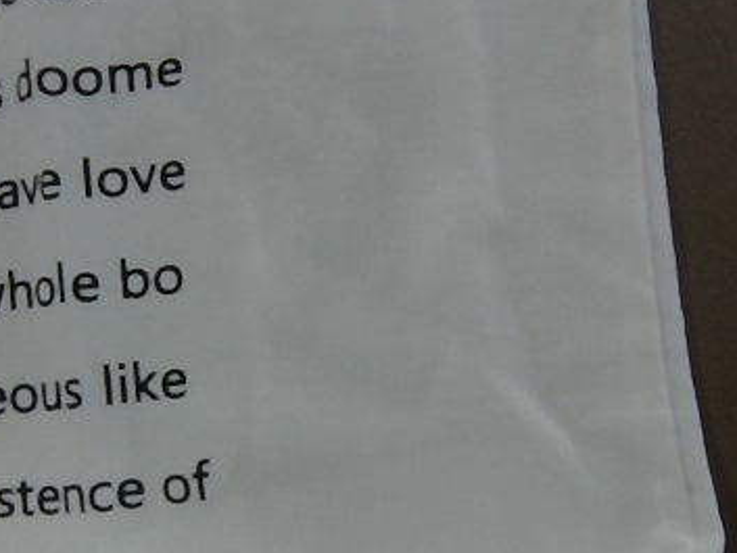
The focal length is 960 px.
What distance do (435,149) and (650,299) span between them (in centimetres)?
5.4

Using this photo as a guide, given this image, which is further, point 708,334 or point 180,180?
point 180,180

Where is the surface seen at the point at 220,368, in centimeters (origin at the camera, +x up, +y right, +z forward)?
(-2.0, -3.2, 20.8)

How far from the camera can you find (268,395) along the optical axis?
205mm

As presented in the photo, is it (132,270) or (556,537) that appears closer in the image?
(556,537)

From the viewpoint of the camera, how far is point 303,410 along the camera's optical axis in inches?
8.02

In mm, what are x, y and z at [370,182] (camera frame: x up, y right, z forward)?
(20, 1, 207)

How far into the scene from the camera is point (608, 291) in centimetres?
19.6

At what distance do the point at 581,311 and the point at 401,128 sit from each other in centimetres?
5.4

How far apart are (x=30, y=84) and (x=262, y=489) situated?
10.3cm

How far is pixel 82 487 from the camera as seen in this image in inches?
8.25

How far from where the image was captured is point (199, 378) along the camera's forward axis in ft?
0.683

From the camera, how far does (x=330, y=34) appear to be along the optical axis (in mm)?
212

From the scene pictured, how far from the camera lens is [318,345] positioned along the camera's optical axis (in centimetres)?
20.5

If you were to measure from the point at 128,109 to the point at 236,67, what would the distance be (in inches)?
1.01

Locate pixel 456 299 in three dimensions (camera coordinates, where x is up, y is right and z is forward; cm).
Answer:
(-0.5, 1.8, 20.1)

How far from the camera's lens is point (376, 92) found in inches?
8.21

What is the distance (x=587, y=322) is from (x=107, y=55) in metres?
0.119

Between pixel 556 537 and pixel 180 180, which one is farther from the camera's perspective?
pixel 180 180

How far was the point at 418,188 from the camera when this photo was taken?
0.205 meters

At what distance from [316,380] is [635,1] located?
103mm
